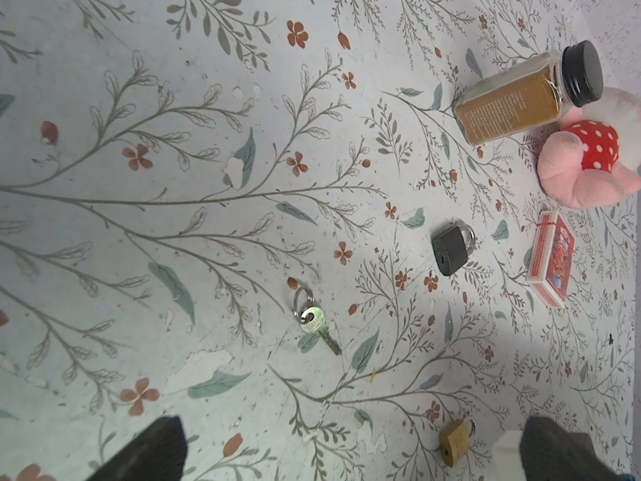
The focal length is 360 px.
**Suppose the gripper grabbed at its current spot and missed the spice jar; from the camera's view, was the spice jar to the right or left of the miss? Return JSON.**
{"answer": "right"}

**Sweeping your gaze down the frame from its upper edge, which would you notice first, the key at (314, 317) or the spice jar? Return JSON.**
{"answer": "the spice jar"}

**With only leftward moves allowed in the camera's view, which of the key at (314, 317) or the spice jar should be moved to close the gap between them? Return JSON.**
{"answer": "the spice jar"}

